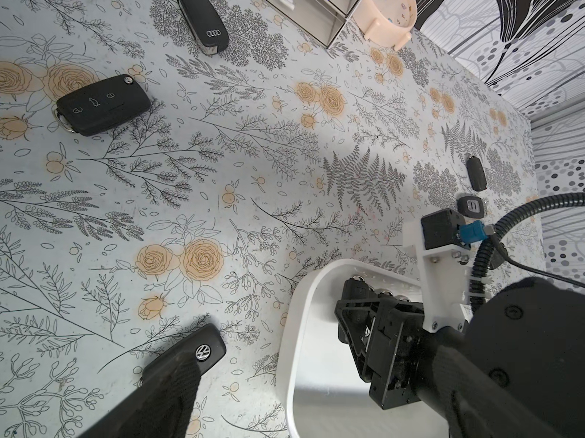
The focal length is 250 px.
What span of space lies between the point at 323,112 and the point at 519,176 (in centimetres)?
55.2

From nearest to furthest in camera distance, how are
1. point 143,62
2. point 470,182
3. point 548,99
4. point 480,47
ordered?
point 143,62 → point 470,182 → point 480,47 → point 548,99

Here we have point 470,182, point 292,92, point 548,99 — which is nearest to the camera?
point 292,92

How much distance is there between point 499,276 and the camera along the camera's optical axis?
0.457 m

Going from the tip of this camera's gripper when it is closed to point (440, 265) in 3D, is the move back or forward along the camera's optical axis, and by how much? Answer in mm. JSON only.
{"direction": "forward", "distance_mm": 101}

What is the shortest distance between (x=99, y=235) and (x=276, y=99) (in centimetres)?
23.1

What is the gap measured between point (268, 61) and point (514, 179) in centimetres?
60.6

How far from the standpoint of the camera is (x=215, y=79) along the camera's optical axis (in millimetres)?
290

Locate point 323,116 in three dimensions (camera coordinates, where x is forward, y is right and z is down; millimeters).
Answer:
(345, 46, -135)

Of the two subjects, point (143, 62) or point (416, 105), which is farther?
point (416, 105)

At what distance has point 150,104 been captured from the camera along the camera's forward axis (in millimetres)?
250

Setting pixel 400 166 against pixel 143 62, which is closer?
pixel 143 62

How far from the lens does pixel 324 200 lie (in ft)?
1.060

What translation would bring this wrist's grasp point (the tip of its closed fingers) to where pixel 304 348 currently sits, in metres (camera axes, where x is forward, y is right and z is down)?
(0.182, 0.006, 0.086)

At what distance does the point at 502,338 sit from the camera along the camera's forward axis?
0.096 metres

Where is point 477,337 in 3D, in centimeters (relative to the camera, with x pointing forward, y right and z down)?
(10.3, 8.3, 5.0)

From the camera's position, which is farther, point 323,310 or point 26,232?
point 323,310

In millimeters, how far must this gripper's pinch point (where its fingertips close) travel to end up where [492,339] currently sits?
78

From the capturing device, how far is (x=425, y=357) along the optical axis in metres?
0.173

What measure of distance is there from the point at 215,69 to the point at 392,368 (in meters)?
0.328

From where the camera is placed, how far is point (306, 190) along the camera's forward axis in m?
0.314

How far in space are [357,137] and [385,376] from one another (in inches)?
11.53

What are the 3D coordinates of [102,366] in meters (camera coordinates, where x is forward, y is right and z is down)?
(0.213, -0.153, 0.113)

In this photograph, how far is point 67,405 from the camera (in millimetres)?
202

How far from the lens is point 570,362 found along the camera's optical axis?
80 millimetres

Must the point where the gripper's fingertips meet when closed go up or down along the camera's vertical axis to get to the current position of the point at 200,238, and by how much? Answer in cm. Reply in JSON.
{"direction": "up", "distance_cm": 3.2}

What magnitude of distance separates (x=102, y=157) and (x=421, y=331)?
0.999ft
